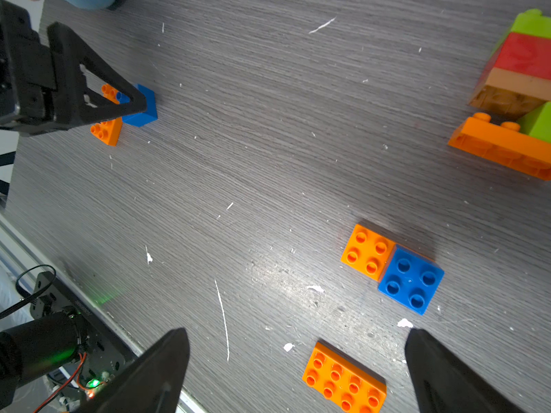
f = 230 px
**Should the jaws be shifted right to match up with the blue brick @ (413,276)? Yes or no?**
Yes.

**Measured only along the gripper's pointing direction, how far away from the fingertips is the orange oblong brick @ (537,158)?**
About 0.065m.

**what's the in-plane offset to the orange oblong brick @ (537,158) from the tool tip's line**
0.129m to the right; 0.053m up.

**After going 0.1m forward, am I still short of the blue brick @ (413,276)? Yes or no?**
No.

